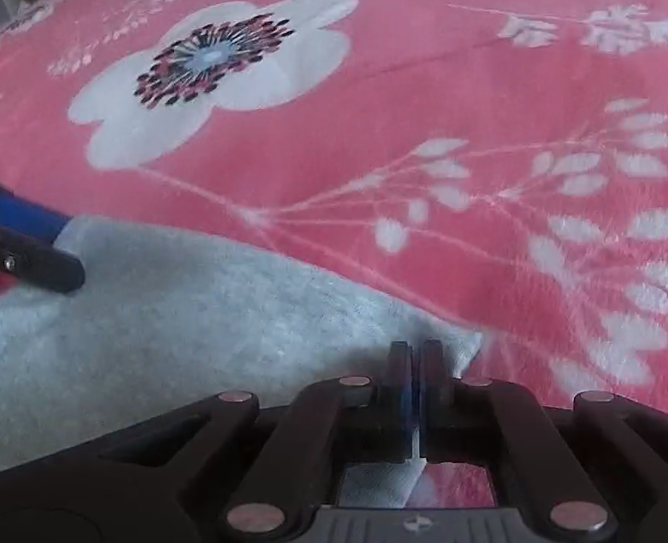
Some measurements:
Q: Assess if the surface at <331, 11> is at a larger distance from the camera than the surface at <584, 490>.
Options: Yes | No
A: Yes
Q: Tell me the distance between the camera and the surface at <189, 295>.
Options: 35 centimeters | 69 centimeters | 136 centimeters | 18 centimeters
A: 18 centimeters
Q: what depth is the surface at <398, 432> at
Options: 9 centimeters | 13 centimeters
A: 9 centimeters
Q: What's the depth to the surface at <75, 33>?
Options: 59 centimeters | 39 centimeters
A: 59 centimeters
